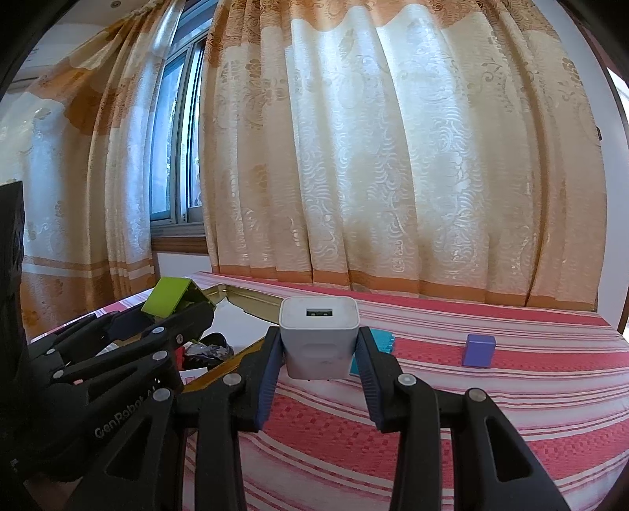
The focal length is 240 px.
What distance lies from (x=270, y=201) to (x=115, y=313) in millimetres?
470

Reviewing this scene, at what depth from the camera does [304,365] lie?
0.372ft

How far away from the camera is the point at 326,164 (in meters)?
0.47

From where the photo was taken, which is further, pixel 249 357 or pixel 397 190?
pixel 397 190

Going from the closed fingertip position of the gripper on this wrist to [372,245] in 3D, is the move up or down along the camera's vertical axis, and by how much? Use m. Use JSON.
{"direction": "up", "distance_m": 0.089}

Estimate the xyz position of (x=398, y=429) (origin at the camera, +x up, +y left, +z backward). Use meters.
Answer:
(-0.050, -0.026, -0.061)

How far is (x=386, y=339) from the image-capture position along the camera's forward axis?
11.14 inches

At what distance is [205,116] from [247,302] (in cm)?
57.3

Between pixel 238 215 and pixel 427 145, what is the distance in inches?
18.92

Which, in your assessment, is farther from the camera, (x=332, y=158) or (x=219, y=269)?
(x=219, y=269)

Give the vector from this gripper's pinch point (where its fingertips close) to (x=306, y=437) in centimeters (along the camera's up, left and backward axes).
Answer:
(-10.9, 1.1, -4.5)

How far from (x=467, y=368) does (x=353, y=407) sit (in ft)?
0.52

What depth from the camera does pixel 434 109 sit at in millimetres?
355

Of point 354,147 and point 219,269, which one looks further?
point 219,269

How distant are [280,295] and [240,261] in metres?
0.19

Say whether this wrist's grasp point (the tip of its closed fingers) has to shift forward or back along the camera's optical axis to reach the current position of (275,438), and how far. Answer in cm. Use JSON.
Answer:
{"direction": "forward", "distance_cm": 4.3}

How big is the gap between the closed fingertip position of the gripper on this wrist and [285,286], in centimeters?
45.1

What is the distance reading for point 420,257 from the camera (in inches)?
18.65

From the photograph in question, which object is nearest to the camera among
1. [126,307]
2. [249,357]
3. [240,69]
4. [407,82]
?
[249,357]

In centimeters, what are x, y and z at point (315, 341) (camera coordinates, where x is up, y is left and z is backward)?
(-3.2, 0.1, -10.7)

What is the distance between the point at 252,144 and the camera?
1.727 feet

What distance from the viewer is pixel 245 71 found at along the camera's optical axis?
1.531 feet

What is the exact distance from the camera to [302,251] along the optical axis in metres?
0.56

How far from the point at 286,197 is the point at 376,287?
284 millimetres

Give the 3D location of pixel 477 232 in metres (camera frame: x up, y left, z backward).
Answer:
(0.074, -0.312, -0.394)

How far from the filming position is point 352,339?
0.11 meters

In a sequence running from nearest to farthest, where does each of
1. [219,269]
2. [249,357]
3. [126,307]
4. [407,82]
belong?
[249,357]
[407,82]
[126,307]
[219,269]
